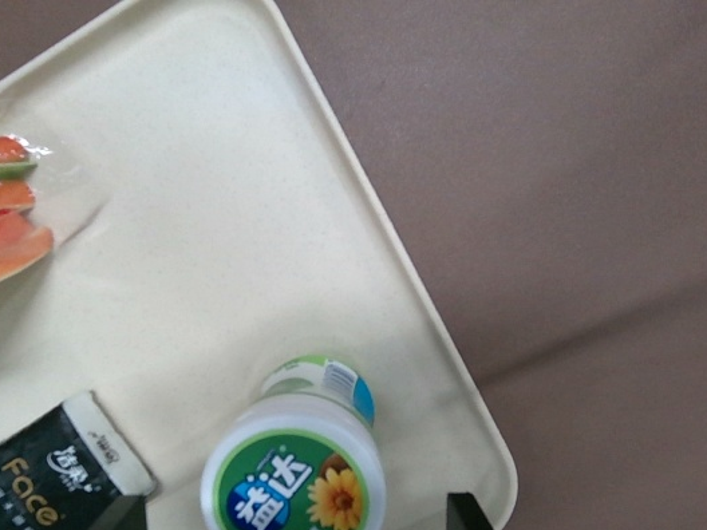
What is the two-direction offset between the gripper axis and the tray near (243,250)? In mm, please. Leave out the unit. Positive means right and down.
-29, -75

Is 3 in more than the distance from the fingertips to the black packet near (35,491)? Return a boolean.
false

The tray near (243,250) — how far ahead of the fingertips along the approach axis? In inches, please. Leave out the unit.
2.9

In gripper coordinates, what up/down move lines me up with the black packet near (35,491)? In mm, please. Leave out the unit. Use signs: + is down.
24

